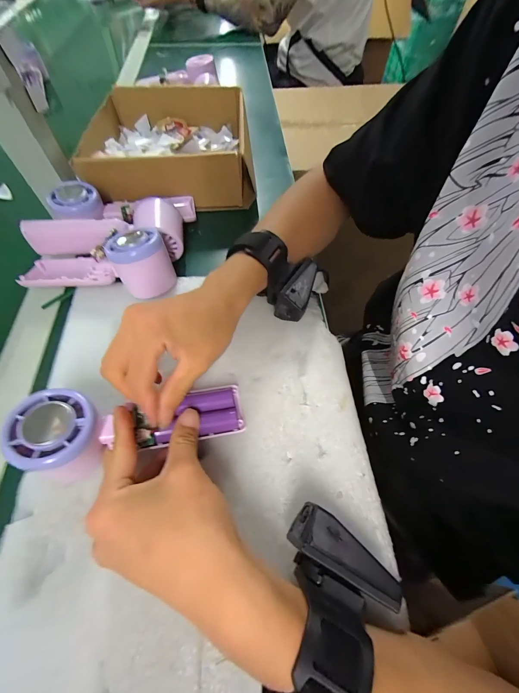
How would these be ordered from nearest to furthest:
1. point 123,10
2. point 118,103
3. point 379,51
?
point 118,103 < point 123,10 < point 379,51

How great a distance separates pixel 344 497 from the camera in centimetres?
22.4

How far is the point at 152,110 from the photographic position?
1.479 feet

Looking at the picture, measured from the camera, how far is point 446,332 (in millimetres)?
227

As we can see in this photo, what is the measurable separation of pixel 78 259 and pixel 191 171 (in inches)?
6.81

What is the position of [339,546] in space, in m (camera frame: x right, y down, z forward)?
(0.049, 0.122, 0.174)

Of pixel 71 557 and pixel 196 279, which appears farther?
pixel 196 279

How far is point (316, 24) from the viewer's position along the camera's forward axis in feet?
2.843

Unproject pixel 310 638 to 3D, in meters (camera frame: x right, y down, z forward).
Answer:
(0.025, 0.140, 0.138)

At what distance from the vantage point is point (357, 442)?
243mm

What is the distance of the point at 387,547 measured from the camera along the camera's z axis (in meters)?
0.209

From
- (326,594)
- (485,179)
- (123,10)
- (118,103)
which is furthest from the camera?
(123,10)

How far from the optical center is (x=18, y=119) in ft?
0.956

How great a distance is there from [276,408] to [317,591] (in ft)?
0.419

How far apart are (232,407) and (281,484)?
7.3cm

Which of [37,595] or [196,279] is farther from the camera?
[196,279]

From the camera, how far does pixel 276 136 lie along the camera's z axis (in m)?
0.490

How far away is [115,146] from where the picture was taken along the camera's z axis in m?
0.429

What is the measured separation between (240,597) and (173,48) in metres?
1.055

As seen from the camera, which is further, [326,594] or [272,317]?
[272,317]

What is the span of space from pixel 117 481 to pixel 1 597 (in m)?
0.124

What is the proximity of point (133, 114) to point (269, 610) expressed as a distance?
620 mm

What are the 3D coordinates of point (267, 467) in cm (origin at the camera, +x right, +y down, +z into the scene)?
(0.7, 10.0, 23.5)
